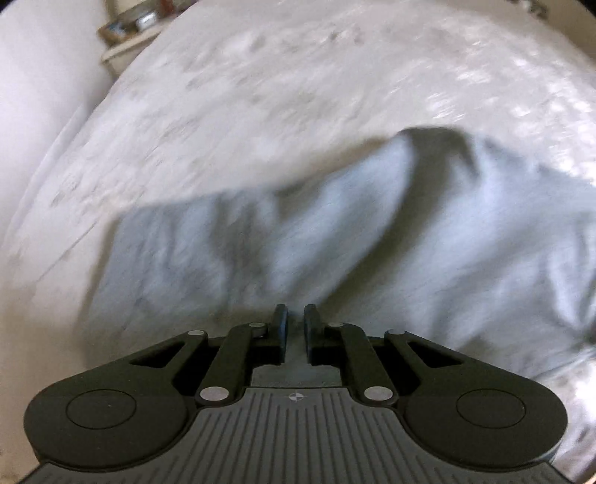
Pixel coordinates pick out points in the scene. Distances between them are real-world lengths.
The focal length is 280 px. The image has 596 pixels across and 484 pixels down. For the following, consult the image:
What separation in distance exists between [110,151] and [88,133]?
13.6 centimetres

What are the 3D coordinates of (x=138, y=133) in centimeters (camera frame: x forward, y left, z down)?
(32.2, 21.5, -17.1)

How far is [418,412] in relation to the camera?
5.1cm

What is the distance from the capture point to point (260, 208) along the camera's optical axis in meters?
0.225

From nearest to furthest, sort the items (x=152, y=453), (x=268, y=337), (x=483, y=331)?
1. (x=152, y=453)
2. (x=268, y=337)
3. (x=483, y=331)

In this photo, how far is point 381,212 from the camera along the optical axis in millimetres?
207

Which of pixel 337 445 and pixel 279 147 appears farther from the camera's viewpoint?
pixel 279 147

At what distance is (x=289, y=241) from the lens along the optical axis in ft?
0.676

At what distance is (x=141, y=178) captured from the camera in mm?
278

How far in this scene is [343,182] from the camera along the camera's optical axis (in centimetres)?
21.7

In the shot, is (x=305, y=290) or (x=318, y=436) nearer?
(x=318, y=436)

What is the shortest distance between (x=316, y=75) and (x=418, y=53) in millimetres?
193

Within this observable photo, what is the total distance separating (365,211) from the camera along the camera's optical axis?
20.9cm

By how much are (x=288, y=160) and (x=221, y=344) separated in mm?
204

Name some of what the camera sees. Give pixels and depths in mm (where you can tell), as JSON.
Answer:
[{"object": "grey pants", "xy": [335, 238], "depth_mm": 205}, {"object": "white wall", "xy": [37, 75]}, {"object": "white floral bed cover", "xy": [260, 93], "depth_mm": 317}]

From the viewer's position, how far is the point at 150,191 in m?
0.266

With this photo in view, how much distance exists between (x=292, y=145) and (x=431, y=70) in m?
0.261

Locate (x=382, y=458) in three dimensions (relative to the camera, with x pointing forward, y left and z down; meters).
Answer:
(0.041, -0.017, 0.039)
